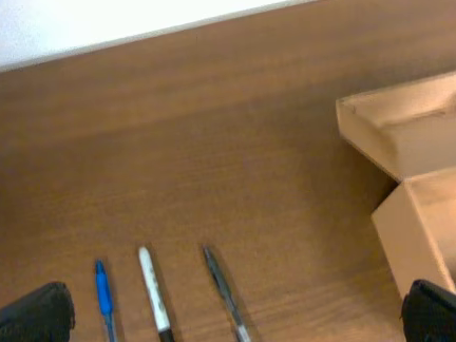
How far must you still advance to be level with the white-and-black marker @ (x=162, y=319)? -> About 16.9 cm.
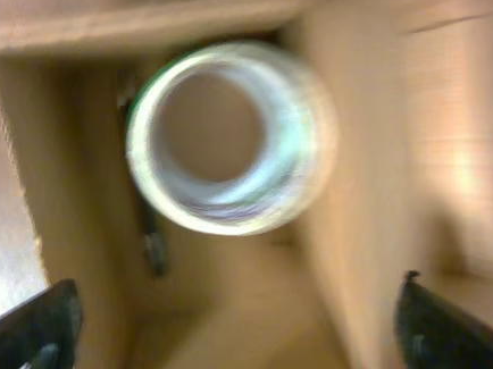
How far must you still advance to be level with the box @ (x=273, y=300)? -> About 13.9 cm.
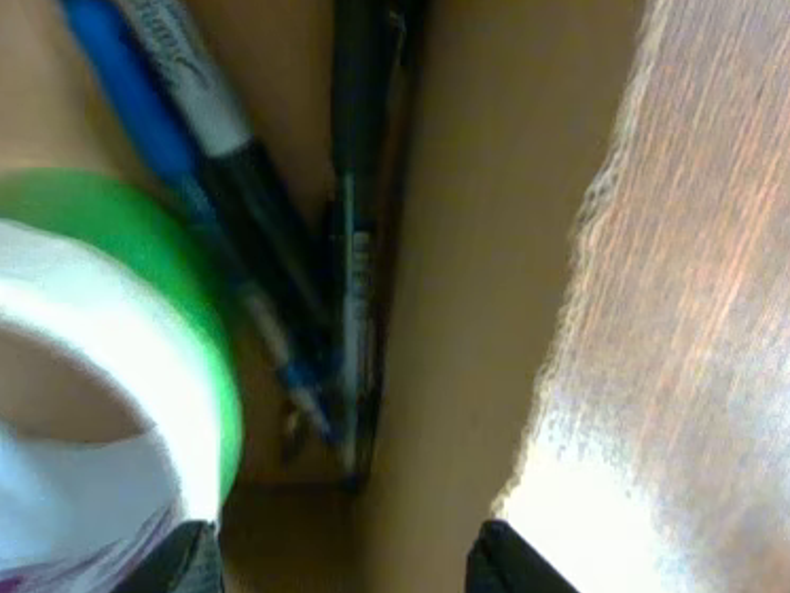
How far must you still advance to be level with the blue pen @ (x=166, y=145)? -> About 9.6 cm.
